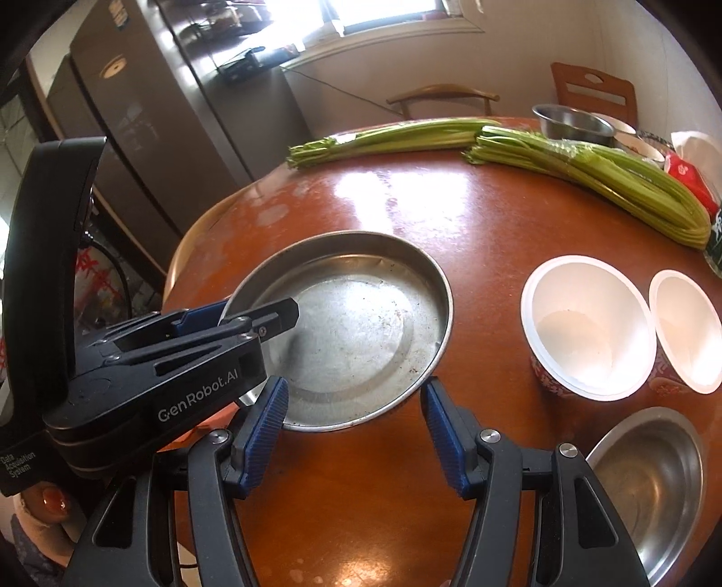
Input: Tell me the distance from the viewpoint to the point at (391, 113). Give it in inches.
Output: That's 41.1 inches.
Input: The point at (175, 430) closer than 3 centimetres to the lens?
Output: No
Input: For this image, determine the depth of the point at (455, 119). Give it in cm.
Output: Maybe 36.5 centimetres.
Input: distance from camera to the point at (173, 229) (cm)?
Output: Looks like 102.7 centimetres.
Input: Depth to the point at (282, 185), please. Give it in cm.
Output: Its depth is about 49.0 centimetres.
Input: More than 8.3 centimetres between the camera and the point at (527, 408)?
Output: Yes
